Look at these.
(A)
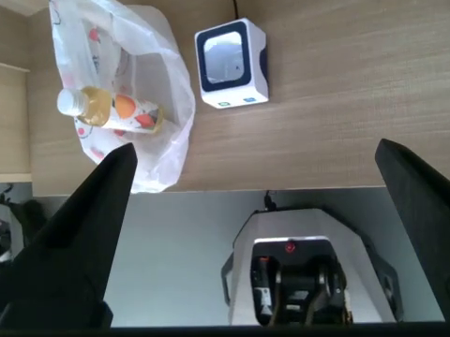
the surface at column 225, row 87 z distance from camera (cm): 44
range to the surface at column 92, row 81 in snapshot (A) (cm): 54
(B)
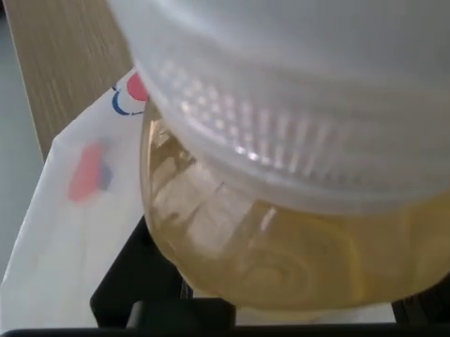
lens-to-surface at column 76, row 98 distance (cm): 24
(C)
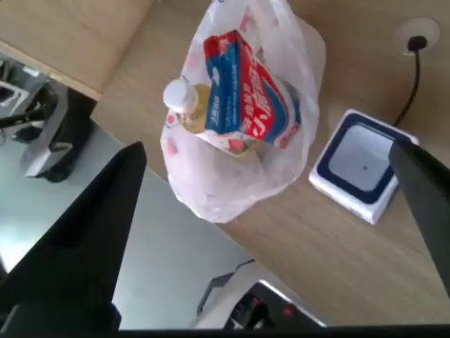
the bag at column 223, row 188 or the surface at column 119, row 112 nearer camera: bag at column 223, row 188
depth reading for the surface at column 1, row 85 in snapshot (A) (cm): 76
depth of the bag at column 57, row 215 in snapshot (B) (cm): 15
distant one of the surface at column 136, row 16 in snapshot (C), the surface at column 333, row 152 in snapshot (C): surface at column 136, row 16 in snapshot (C)
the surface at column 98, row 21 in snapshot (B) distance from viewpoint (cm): 27
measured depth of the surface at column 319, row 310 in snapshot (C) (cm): 38
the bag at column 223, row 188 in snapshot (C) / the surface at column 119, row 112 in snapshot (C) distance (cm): 36
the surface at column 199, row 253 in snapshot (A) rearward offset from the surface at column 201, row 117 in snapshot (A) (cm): 84
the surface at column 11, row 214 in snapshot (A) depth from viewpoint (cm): 178
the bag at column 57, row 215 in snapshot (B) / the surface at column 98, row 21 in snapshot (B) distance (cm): 19
